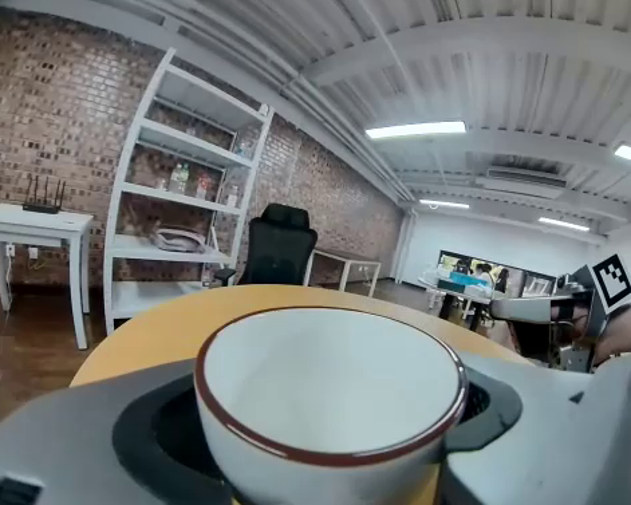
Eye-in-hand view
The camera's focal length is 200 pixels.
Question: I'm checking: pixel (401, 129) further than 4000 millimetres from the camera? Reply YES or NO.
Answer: NO

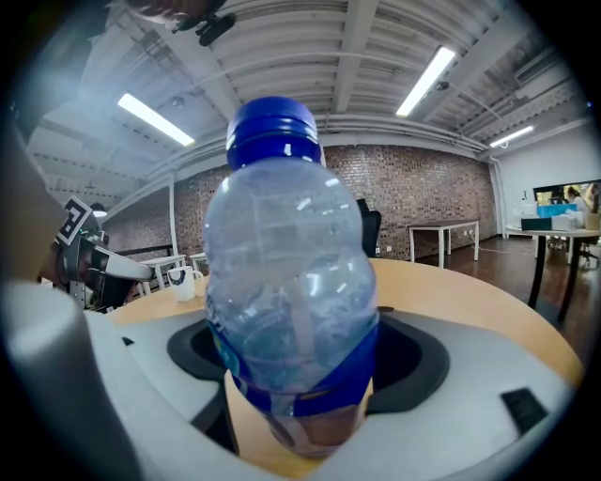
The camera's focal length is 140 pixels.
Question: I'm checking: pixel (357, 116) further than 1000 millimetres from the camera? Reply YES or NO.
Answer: YES

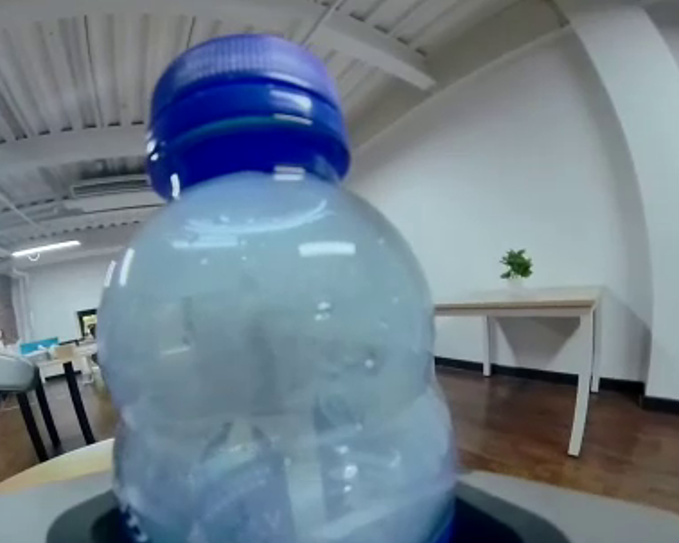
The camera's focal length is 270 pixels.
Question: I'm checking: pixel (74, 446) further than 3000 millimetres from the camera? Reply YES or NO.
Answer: NO

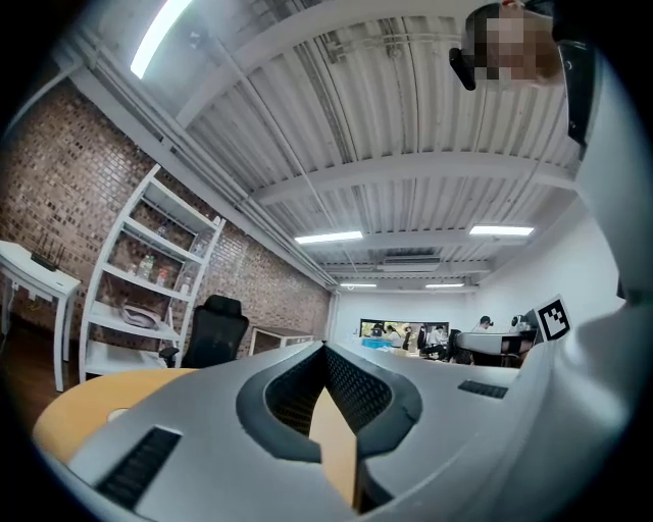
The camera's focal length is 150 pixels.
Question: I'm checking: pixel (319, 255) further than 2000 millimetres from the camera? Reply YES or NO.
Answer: YES

